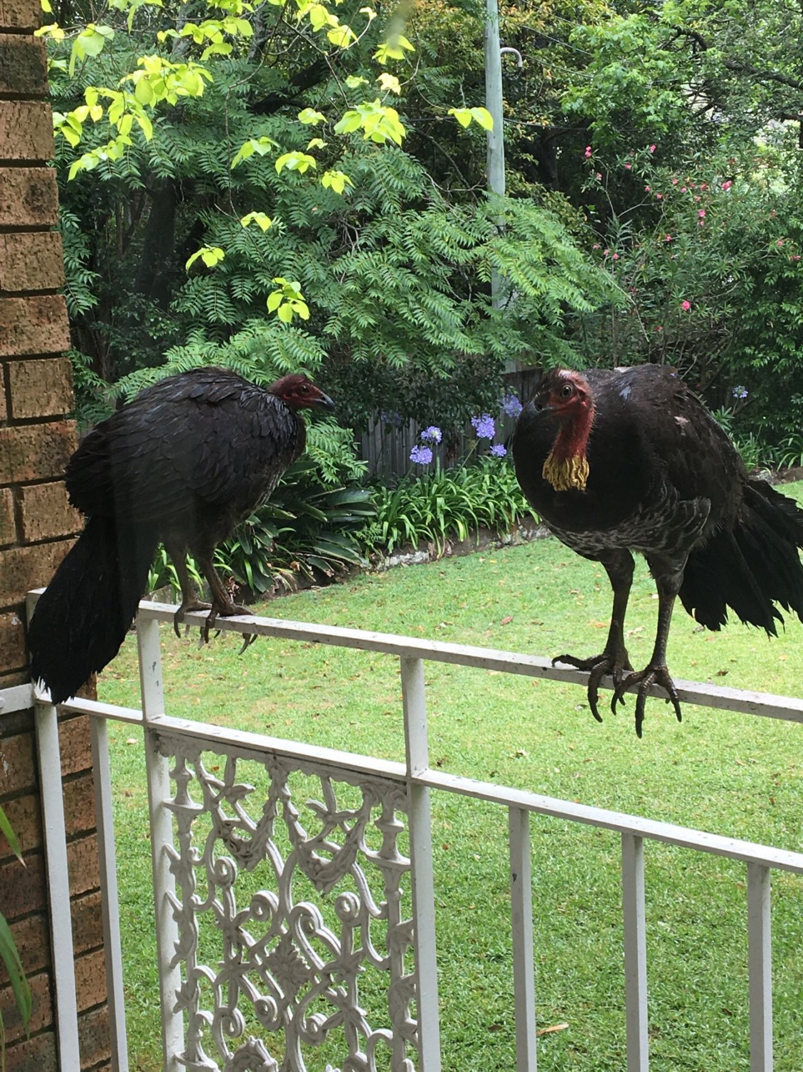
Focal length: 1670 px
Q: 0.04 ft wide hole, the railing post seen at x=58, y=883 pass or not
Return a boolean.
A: false
